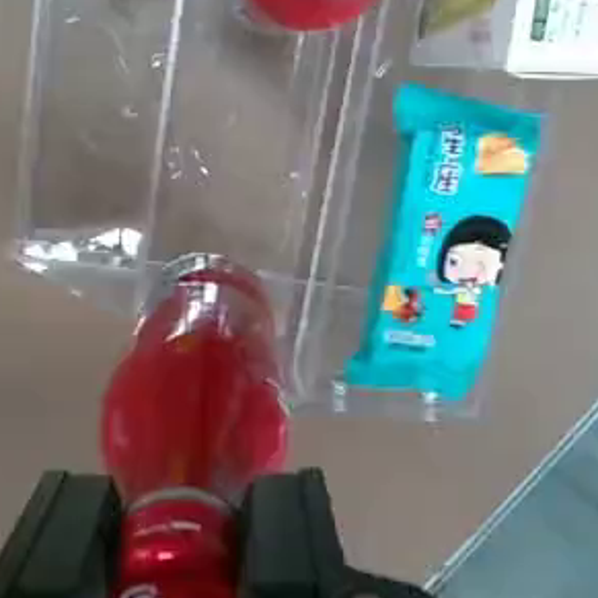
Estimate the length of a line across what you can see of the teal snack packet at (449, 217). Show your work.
Physical size ≈ 11.6 cm
Opposite edges: (418, 390), (470, 101)
Size in the image = √((470 − 418)² + (390 − 101)²) = 294 px
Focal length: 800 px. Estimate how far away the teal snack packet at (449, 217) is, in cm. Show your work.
Distance = focal length × physical size / size in the image = 800 × 11.6 / 294 = 31.6 cm
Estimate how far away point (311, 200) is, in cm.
48.7
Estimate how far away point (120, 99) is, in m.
0.461
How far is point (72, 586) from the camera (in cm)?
10.5
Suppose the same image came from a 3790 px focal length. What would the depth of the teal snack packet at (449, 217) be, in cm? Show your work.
Distance = focal length × physical size / size in the image = 3790 × 11.6 / 294 = 149.5 cm
